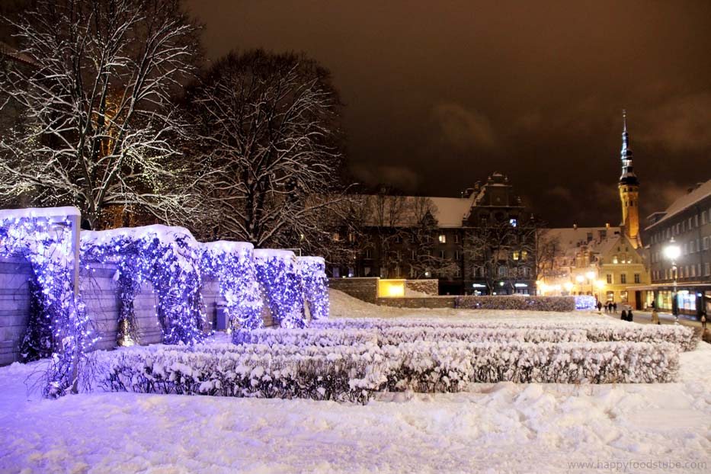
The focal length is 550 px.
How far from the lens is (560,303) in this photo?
43.2 m

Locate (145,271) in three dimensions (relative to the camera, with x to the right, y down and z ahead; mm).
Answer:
(-5859, 966, 15375)

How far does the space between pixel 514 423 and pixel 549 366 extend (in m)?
4.18

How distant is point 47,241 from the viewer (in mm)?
11102

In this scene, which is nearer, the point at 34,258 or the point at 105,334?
the point at 34,258

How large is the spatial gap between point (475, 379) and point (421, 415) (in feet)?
12.2

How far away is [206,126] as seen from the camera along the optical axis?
1140 inches

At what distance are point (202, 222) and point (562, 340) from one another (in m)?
17.2

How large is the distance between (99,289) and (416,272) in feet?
168

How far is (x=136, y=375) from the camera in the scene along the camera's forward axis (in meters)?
10.8

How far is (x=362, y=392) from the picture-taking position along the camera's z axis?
10.3 metres

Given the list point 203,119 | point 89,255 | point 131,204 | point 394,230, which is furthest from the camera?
point 394,230

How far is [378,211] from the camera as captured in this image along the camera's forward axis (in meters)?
66.6

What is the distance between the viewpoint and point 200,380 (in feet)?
35.0

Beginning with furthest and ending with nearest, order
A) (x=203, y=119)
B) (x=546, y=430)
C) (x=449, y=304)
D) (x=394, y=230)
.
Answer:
(x=394, y=230) → (x=449, y=304) → (x=203, y=119) → (x=546, y=430)

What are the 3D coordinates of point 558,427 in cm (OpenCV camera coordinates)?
(314, 294, 853)

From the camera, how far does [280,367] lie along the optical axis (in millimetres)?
10703

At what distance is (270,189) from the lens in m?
30.4

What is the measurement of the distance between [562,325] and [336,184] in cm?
1481

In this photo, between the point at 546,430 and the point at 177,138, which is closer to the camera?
the point at 546,430

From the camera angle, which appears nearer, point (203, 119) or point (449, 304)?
point (203, 119)

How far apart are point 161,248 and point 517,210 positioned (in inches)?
2674

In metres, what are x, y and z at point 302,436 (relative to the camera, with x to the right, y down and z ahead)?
(-0.78, 2.95, 8.17)
